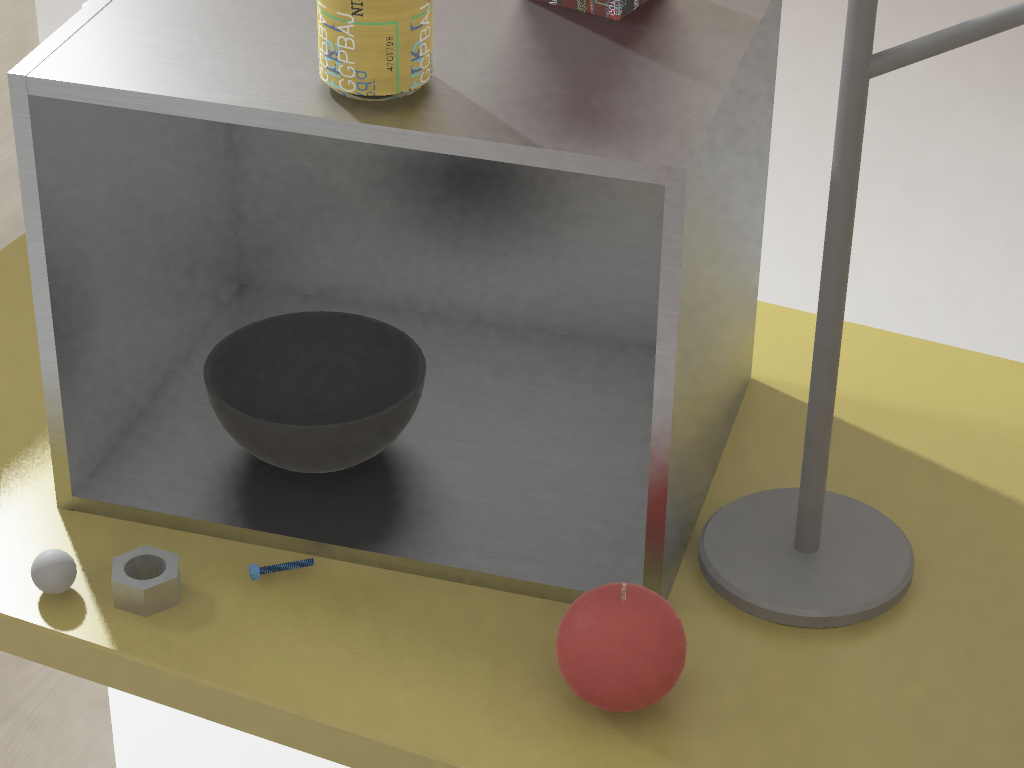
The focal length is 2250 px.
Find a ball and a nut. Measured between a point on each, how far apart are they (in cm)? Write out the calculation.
Ball: pixel (53, 571), depth ≈ 132.3 cm
Nut: pixel (146, 581), depth ≈ 131.8 cm
Offset across the image ≈ 5.6 cm
Depth offset = 132.3 − 131.8 = 0.5 cm
Distance = √(offset across the image² + depth offset²) = √(5.6² + 0.5²) = 5.6 cm
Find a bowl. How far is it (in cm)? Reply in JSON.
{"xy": [315, 388], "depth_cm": 149.0}
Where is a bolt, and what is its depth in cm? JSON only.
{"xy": [278, 567], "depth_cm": 135.5}
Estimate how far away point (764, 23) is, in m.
1.35
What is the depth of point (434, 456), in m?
1.45
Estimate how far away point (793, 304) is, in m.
3.25
